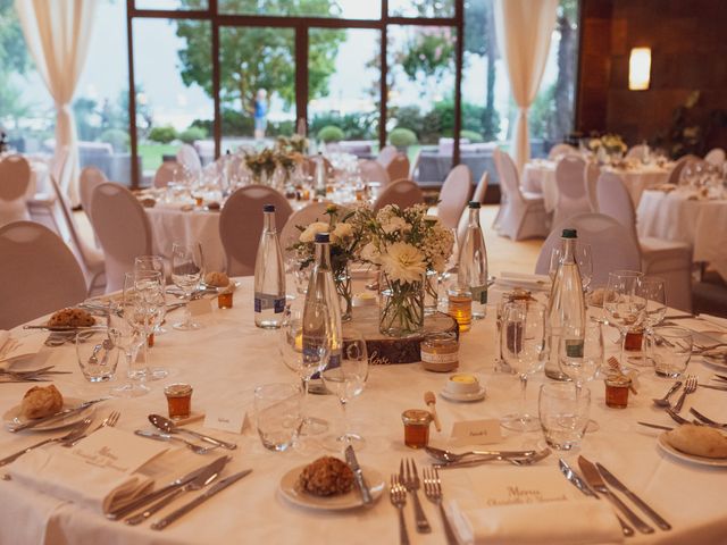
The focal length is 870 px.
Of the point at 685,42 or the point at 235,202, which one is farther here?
the point at 685,42

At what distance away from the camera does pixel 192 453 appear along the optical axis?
1711 millimetres

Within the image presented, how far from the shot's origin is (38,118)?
11.3m

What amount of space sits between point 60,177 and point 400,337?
8151mm

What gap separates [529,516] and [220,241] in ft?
13.3

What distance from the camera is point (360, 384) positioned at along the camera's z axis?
1755mm

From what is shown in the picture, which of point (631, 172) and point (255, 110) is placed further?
point (255, 110)

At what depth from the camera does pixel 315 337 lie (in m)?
1.79

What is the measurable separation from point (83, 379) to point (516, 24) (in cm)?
1066

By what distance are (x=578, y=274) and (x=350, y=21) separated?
9890 mm

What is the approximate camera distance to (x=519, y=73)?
39.2 feet

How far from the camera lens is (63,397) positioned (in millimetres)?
1950

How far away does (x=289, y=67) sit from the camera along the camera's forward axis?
11.5 meters

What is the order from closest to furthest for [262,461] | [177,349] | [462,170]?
[262,461]
[177,349]
[462,170]

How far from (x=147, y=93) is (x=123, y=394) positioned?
32.3 ft

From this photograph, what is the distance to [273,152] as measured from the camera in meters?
6.36

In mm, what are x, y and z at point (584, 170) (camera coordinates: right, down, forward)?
(2194, -1009, 8664)

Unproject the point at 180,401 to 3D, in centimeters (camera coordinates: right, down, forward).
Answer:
(-40, 28, 188)

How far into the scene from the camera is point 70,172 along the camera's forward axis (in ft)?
35.4

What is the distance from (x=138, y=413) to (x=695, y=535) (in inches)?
45.6

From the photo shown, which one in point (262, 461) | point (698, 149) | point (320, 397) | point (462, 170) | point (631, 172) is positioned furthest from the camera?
point (698, 149)

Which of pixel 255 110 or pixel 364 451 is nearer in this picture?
pixel 364 451

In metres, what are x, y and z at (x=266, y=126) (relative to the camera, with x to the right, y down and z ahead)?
(-1.29, -1.94, 11.59)
